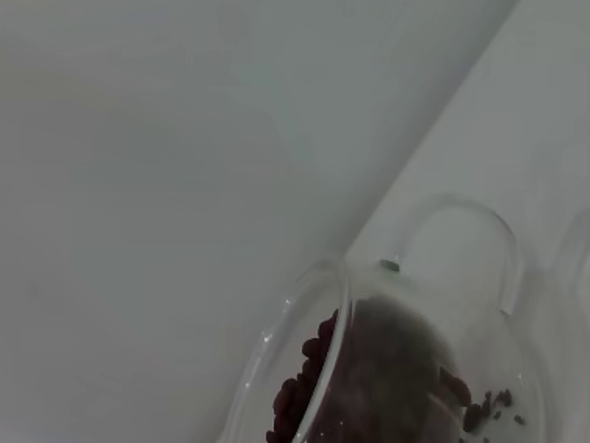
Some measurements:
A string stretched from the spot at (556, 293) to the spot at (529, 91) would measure twelve centimetres.
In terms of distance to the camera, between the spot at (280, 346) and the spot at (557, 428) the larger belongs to the spot at (280, 346).
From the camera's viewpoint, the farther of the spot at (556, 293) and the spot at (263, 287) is the spot at (263, 287).
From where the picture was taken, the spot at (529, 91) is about forty centimetres away.
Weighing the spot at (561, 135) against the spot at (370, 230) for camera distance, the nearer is the spot at (561, 135).
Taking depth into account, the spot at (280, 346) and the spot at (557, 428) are nine centimetres apart.
